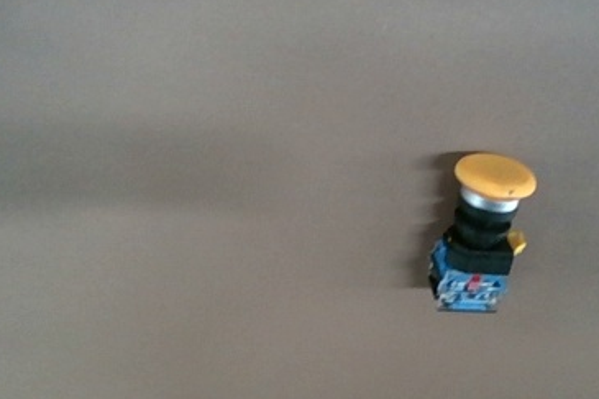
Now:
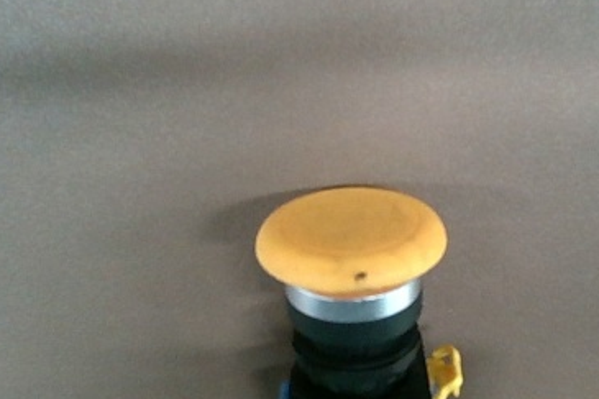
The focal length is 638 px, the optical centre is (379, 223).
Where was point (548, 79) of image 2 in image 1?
[581, 119]
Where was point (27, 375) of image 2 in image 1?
[306, 225]
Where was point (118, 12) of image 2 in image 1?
[413, 64]
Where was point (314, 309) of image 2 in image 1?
[480, 205]
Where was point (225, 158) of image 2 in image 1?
[437, 133]
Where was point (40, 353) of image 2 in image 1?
[317, 215]
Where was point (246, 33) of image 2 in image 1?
[464, 82]
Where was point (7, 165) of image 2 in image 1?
[338, 122]
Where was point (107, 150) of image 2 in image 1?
[386, 122]
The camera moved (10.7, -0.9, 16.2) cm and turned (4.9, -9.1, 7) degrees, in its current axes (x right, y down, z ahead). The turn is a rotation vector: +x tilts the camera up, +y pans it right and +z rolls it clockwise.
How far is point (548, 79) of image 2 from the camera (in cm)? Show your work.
In image 1: (581, 119)
Lens distortion: small
Without the rotation = (581, 119) rotated by (-4.9, 9.1, -7) degrees = (684, 138)
Disparity in x = 684 - 548 = 136 px
Pixels from centre = 684 - 379 = 305 px
Depth = (focal length × move right - pixels from centre × move ahead) / disparity = (638 × 10.7 - 305 × 16.2) / 136 = (6826.6 - 4941) / 136 = 1885.6 / 136 = 13.9 cm
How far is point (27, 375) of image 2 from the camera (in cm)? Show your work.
In image 1: (306, 225)
Lens distortion: small
Without the rotation = (306, 225) rotated by (-4.9, 9.1, -7) degrees = (412, 282)
Disparity in x = 412 - 27 = 385 px
Pixels from centre = 412 - 379 = 33 px
Depth = (focal length × move right - pixels from centre × move ahead) / disparity = (638 × 10.7 - 33 × 16.2) / 385 = (6826.6 - 534.6) / 385 = 6292 / 385 = 16.3 cm
